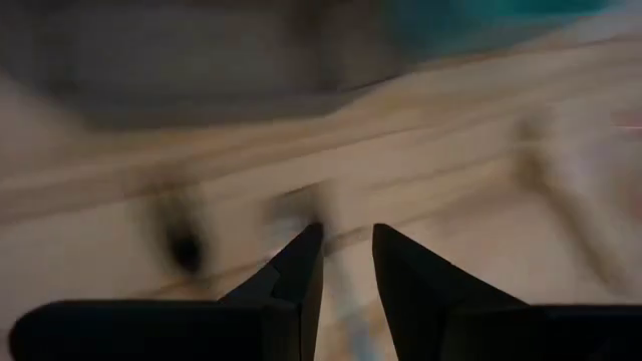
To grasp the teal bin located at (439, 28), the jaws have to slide right.
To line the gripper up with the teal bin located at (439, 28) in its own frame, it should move 7.0 centimeters to the right and 8.0 centimeters up.
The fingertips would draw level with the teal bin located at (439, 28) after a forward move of 15.2 centimeters.
